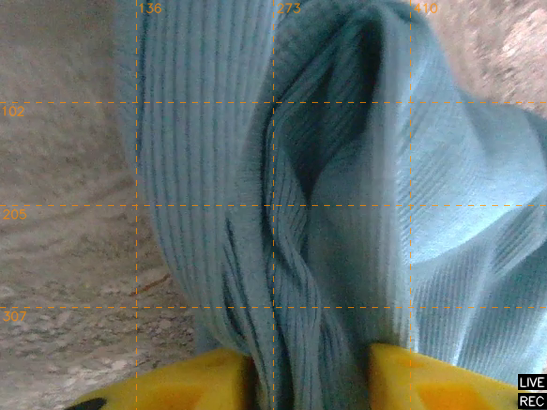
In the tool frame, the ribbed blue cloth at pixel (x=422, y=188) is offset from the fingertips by 2.7 cm right, 4.1 cm up and 1.7 cm forward.
